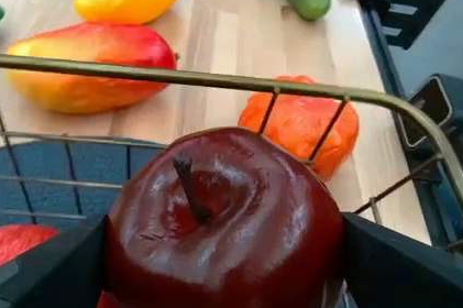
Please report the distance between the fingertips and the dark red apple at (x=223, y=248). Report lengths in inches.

around 1 inch

